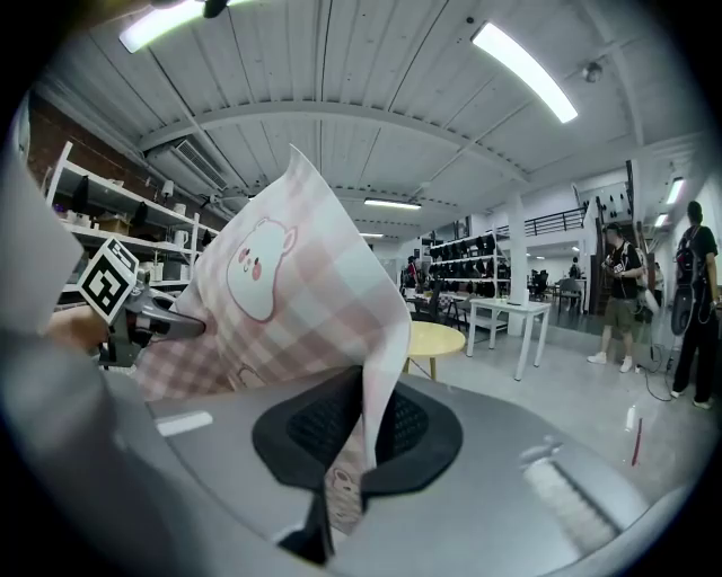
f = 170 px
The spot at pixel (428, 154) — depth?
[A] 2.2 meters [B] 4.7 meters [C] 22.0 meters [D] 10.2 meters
A
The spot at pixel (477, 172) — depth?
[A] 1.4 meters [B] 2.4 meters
B
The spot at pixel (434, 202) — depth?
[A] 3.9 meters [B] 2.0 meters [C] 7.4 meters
A
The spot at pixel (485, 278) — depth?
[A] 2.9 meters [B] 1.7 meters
A
